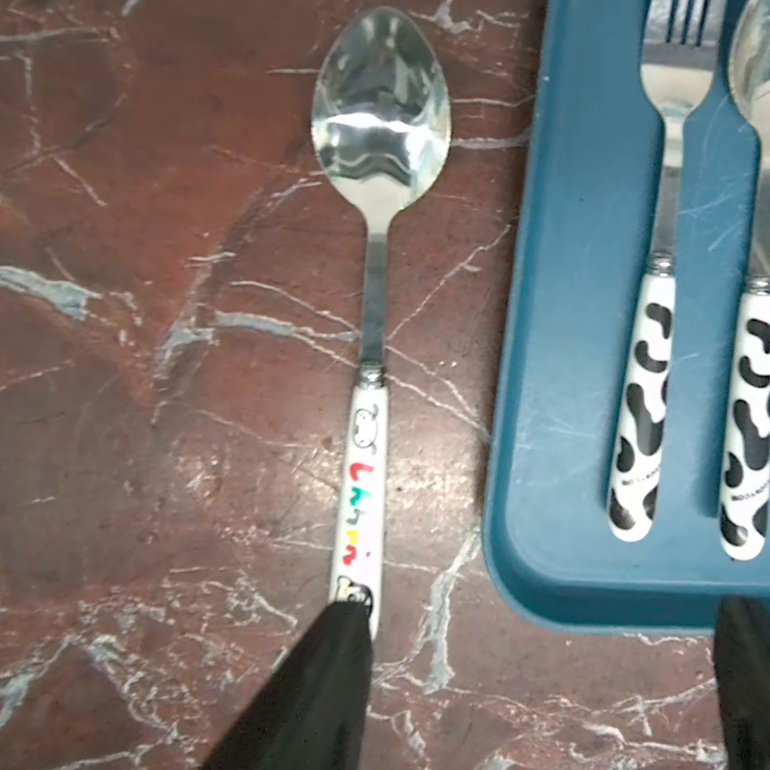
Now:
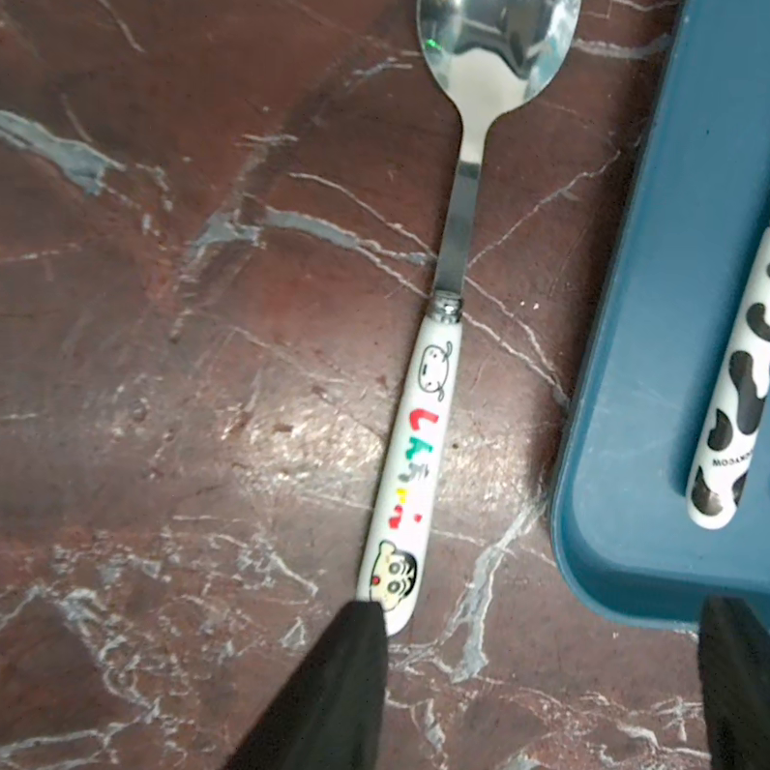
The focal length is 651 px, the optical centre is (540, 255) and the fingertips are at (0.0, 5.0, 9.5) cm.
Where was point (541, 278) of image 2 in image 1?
[455, 339]
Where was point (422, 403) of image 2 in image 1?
[358, 458]
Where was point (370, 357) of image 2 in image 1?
[317, 422]
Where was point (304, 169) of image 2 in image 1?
[242, 278]
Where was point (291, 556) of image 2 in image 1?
[271, 595]
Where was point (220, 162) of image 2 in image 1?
[174, 281]
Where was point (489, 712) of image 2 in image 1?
[462, 719]
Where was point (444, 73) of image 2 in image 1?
[345, 186]
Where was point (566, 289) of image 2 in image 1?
[478, 346]
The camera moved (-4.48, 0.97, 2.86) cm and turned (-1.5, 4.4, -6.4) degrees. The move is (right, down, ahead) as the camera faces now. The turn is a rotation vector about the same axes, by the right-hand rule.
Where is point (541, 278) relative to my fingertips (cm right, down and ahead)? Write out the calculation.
Same point in image 1: (455, 339)
Lens distortion: small
Corrected for the turn = (455, 339) rotated by (1.5, -4.4, 6.4) degrees = (396, 310)
Shift in x = 396 - 541 = -145 px
Pixels from centre = 396 - 540 = -144 px
Depth = (focal length * move right - pixels from centre * move ahead) / shift = (651 * (-4.48) - (-144) * 2.86) / (-145) = (-2916.48 - (-411.84)) / (-145) = -2504.64 / (-145) = 17.3 cm
Right of the camera = (x - centre x) * depth / focal length = (541 - 540) * 17.3 / 651 = 0.0 cm
Down from the camera = (y - centre y) * depth / focal length = (278 - 255) * 17.3 / 651 = 0.6 cm
From the fingertips = (right, down, depth) - fingertips = (0.0, 0.6, 17.3) - (0.0, 5.0, 9.5) = (0.0, -4.4, 7.8) cm
Between the fingers? no
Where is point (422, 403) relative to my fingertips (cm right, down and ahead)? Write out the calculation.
Same point in image 1: (358, 458)
Lens distortion: small
Corrected for the turn = (358, 458) rotated by (1.5, -4.4, 6.4) degrees = (283, 420)
Shift in x = 283 - 422 = -139 px
Pixels from centre = 283 - 540 = -257 px
Depth = (focal length * move right - pixels from centre * move ahead) / shift = (651 * (-4.48) - (-257) * 2.86) / (-139) = (-2916.48 - (-735.02)) / (-139) = -2181.46 / (-139) = 15.7 cm
Right of the camera ~ -2.8 cm
Down from the camera ~ 3.4 cm
From the fingertips = (right, down, depth) - fingertips = (-2.8, 3.4, 15.7) - (0.0, 5.0, 9.5) = (-2.8, -1.6, 6.2) cm
Between the fingers? no
